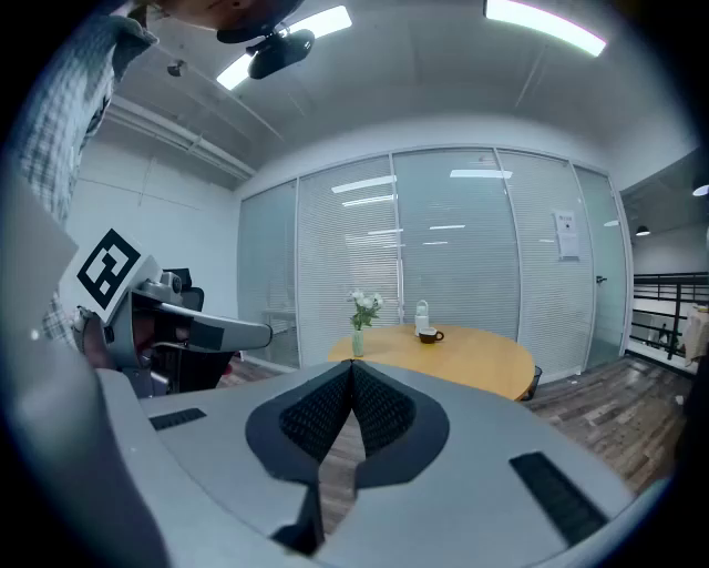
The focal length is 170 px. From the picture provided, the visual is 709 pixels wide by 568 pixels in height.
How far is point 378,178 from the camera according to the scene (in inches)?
58.54

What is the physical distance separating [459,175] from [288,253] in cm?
190.4

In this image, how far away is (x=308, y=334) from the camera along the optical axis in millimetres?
1703

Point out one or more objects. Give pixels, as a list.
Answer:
- small sheet [565, 235]

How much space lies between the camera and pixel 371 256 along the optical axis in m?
1.504

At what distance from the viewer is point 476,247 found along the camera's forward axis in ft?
3.990

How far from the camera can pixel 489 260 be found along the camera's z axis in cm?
118.3

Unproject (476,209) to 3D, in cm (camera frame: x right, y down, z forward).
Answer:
(105.2, -62.7, 120.7)

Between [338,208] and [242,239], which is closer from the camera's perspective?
[338,208]

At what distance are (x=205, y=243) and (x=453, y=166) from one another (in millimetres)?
3033

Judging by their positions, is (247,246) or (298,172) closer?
(298,172)

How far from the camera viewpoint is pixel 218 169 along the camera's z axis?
1866 millimetres

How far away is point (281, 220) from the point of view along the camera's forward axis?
1829mm

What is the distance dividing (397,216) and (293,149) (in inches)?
68.19

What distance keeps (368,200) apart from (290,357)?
1915mm

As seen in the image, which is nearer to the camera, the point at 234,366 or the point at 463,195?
the point at 463,195

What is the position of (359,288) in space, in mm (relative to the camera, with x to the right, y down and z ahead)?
(32, 73, 1538)

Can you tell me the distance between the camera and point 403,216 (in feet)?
4.641
